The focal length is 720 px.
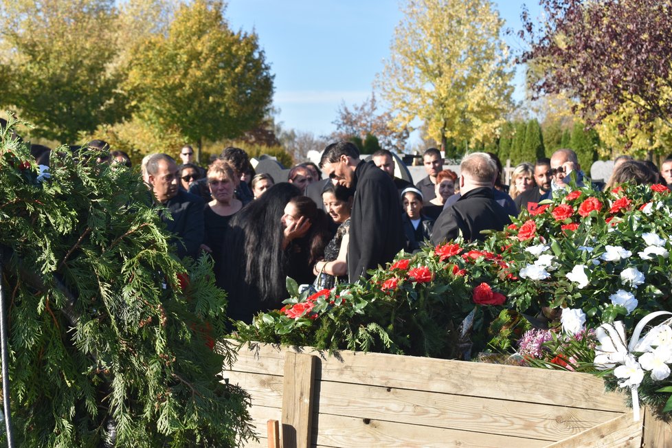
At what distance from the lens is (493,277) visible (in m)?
3.82

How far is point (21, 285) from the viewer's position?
1.76 meters

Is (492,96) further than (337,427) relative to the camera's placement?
Yes

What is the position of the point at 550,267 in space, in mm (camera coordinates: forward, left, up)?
(3406, -1020, -207)

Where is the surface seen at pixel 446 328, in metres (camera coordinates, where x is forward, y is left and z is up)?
(3.46, -0.53, -0.51)

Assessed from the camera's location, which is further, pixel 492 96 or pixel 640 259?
pixel 492 96

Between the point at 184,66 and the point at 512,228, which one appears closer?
the point at 512,228

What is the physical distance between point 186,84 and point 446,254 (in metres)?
28.7

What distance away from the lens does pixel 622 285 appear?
3.20m

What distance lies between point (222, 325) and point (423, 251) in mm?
2296

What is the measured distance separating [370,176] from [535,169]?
400 centimetres

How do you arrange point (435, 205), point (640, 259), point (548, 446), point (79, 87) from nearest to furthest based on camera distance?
1. point (548, 446)
2. point (640, 259)
3. point (435, 205)
4. point (79, 87)

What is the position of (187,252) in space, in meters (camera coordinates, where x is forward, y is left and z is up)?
(5.16, 1.07, -0.21)

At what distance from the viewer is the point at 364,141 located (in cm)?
3425

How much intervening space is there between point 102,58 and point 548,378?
2942cm

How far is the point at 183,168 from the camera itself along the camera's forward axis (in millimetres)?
7684

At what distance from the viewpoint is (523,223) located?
439 centimetres

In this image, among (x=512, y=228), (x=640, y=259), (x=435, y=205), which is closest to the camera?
(x=640, y=259)

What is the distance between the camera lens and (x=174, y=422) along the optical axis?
70.5 inches

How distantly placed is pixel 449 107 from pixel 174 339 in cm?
2922

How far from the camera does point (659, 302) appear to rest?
326 centimetres

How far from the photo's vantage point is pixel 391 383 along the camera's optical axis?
3.01 meters

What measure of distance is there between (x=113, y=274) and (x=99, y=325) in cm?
13
